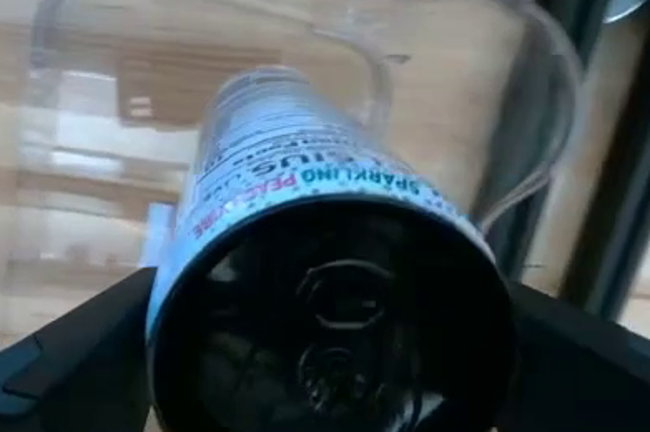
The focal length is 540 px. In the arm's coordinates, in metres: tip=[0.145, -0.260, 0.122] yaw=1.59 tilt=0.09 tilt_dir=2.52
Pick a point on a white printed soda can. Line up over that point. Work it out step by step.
White printed soda can: at (331, 294)
Going straight down, the gripper lands at: (317, 285)
Offset right in the image ≈ -0.001 m
Offset up in the image ≈ 0.010 m
Image right, in the arm's axes = (cos(yaw), sin(yaw)) = (cos(1.59), sin(1.59)) = (-0.019, 1.000)
Image up, in the arm's axes = (-sin(yaw), cos(yaw)) = (-1.000, -0.019)
Move = offset right × image right + offset up × image up = -0.001 × (-0.019, 1.000) + 0.010 × (-1.000, -0.019) = (-0.010, -0.001) m
New position = tip + move = (0.145, -0.260) + (-0.010, -0.001) = (0.135, -0.261) m
Length of the move = √((-0.010)² + (-0.001)²) = 0.010 m
Lined up before the move (within 0.02 m)? 0.010 < 0.02, so yes
